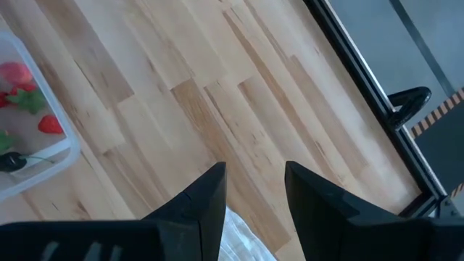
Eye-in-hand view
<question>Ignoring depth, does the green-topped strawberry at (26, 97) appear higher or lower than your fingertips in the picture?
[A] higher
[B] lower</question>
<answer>A</answer>
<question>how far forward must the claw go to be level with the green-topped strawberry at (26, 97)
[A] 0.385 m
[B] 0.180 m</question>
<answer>B</answer>
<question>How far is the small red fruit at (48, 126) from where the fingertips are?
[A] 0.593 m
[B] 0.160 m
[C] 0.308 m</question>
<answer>C</answer>
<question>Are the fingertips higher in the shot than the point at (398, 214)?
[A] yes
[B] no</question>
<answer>A</answer>
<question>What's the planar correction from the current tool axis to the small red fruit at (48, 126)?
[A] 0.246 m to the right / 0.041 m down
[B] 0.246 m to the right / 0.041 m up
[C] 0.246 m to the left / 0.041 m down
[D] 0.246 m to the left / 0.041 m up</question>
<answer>C</answer>
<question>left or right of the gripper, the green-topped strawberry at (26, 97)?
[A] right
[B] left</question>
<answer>B</answer>
